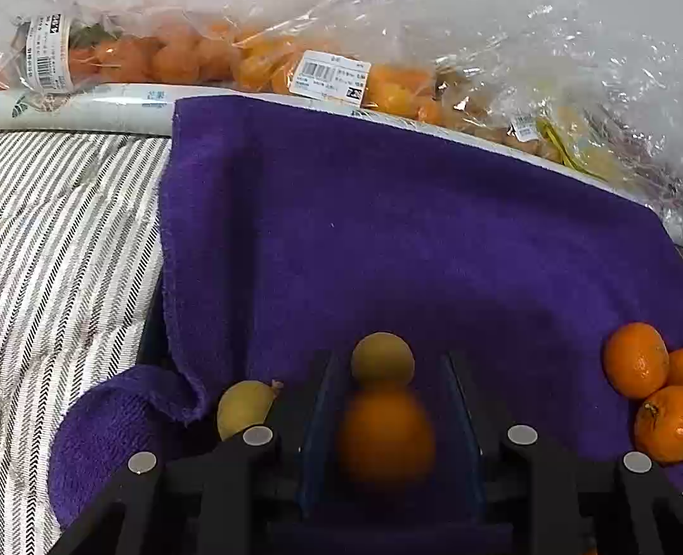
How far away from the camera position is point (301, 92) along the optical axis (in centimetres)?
25.6

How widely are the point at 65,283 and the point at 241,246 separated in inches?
3.57

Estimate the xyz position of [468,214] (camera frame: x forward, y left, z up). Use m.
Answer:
(0.227, -0.077, 0.038)

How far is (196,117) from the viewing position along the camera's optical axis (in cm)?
17.5

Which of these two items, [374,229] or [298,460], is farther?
[374,229]

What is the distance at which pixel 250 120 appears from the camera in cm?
19.0

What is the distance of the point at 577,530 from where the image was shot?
46 millimetres

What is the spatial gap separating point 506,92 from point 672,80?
208mm

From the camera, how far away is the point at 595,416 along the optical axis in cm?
15.7

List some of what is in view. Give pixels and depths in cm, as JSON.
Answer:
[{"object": "blurred orange", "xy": [386, 434], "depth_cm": 11.1}, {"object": "purple towel", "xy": [395, 235], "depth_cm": 20.4}]

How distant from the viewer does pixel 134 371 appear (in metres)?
0.099

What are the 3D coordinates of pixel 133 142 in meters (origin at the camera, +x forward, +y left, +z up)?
(0.217, 0.138, 0.085)

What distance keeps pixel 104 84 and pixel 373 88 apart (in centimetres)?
18.9

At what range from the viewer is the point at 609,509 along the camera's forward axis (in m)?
0.056

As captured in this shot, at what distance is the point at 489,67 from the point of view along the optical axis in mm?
270

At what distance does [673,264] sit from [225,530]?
323mm

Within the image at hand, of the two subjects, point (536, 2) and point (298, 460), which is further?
point (536, 2)

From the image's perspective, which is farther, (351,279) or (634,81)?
(634,81)
